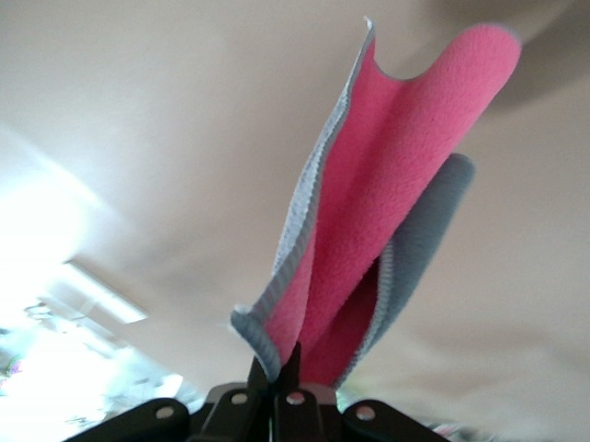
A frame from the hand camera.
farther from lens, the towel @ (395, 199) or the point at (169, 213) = The point at (169, 213).
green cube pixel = Not in the image.
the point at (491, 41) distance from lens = 22 centimetres.
